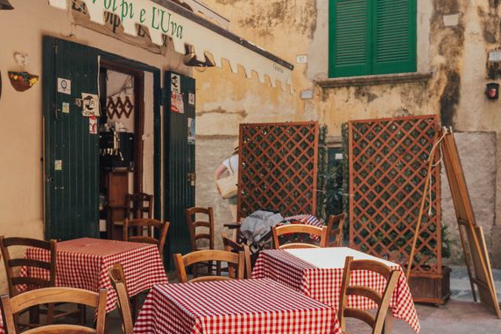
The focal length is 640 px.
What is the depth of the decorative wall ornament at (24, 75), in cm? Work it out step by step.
Endpoints: (19, 52), (19, 92)
Actual size ~ 36.2 cm
Apparent size = 92 - 52 = 40 px
Depth = focal length * actual size / apparent size = 640 * 36.2 / 40 = 579.2 cm
